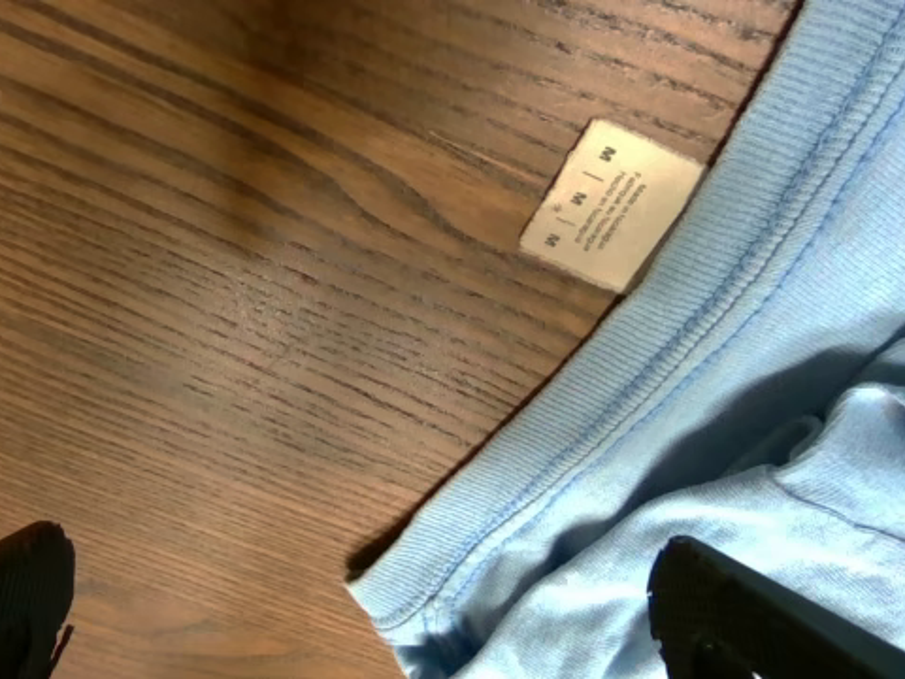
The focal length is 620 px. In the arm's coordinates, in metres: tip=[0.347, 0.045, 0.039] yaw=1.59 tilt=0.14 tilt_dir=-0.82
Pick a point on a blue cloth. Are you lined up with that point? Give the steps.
Blue cloth: at (809, 266)
Where the gripper would land: (385, 381)
Error right in the picture ≈ 0.078 m
Error up in the picture ≈ 0.032 m
Picture right, in the arm's axes = (cos(yaw), sin(yaw)) = (cos(1.59), sin(1.59)) = (-0.019, 1.000)
Picture up, in the arm's axes = (-sin(yaw), cos(yaw)) = (-1.000, -0.019)
Move = error right · picture right + error up · picture up = 0.078 · (-0.019, 1.000) + 0.032 · (-1.000, -0.019) = (-0.033, 0.077) m
Goal = tip + move = (0.347, 0.045) + (-0.033, 0.077) = (0.314, 0.122) m
Length of the move = √((-0.033)² + 0.077²) = 0.084 m
Lined up (within 0.02 m)? 0.084 ≥ 0.02, so no
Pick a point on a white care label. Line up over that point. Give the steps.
White care label: at (625, 182)
Where the gripper would land: (385, 381)
Error right in the picture ≈ 0.041 m
Error up in the picture ≈ 0.046 m
Picture right, in the arm's axes = (cos(yaw), sin(yaw)) = (cos(1.59), sin(1.59)) = (-0.019, 1.000)
Picture up, in the arm's axes = (-sin(yaw), cos(yaw)) = (-1.000, -0.019)
Move = error right · picture right + error up · picture up = 0.041 · (-0.019, 1.000) + 0.046 · (-1.000, -0.019) = (-0.047, 0.040) m
Goal = tip + move = (0.347, 0.045) + (-0.047, 0.040) = (0.300, 0.085) m
Length of the move = √((-0.047)² + 0.040²) = 0.062 m
Lined up already (within 0.02 m)? 0.062 ≥ 0.02, so no
